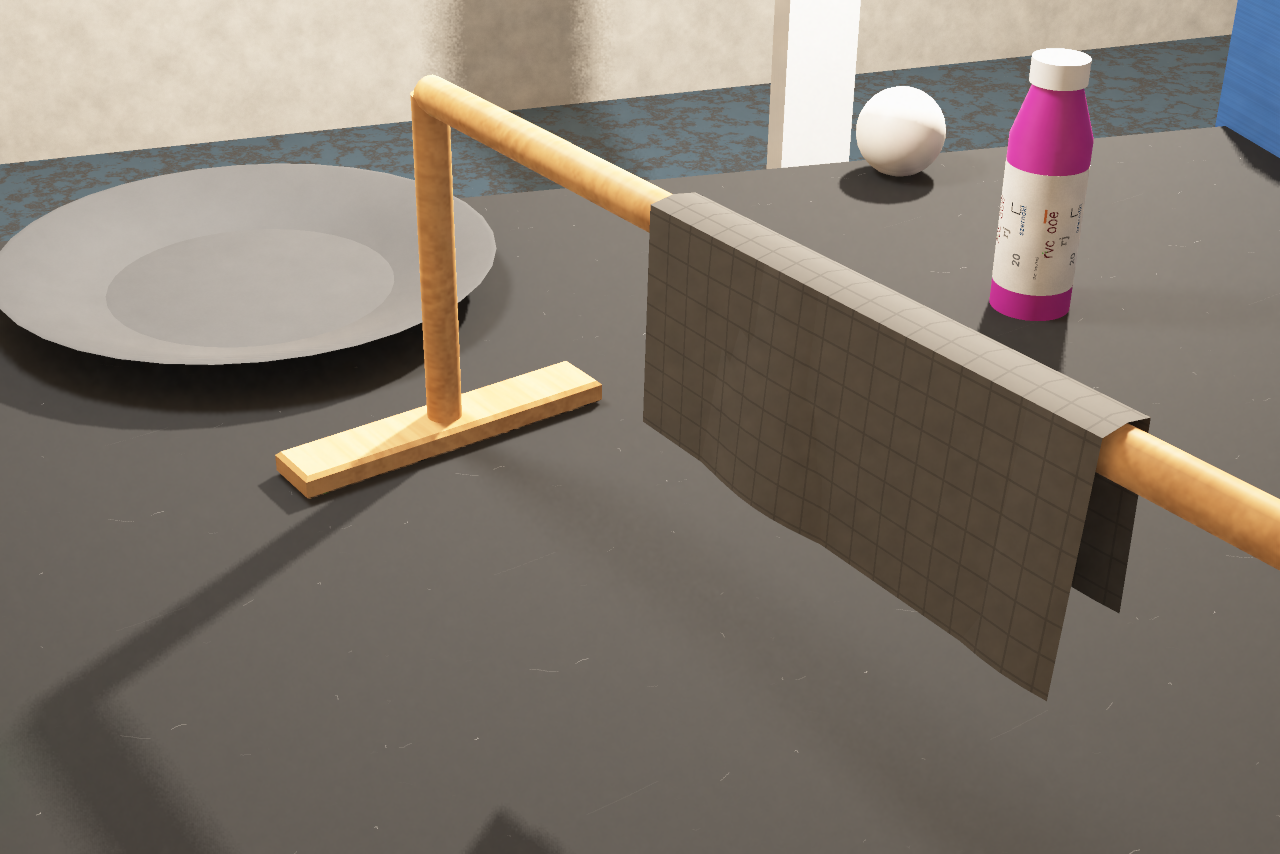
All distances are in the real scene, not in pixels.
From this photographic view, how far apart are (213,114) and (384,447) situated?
2.922m

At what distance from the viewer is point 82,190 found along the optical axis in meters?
3.347

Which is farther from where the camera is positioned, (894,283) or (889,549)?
(894,283)

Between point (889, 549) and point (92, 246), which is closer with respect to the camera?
point (889, 549)

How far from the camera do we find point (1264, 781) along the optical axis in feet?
2.064

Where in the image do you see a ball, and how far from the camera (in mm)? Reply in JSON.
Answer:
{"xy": [900, 131], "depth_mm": 1104}

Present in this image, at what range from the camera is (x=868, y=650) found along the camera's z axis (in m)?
0.694

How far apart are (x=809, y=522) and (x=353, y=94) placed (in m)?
3.190

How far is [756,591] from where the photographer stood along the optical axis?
28.69 inches

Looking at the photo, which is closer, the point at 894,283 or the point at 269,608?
the point at 269,608

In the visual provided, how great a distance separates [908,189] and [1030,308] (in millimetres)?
194

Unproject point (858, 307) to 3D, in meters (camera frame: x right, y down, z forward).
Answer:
(0.068, -0.037, 0.555)

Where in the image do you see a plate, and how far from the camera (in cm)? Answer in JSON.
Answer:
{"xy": [231, 264], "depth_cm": 99.8}

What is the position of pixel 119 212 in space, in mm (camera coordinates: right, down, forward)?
(-302, -125, 1030)

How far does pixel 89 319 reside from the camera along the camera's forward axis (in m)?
0.924

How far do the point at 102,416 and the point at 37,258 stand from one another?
16.3 centimetres

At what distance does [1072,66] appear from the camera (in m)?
0.894

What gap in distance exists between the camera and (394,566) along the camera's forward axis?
0.742 meters

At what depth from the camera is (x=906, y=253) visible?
40.69 inches
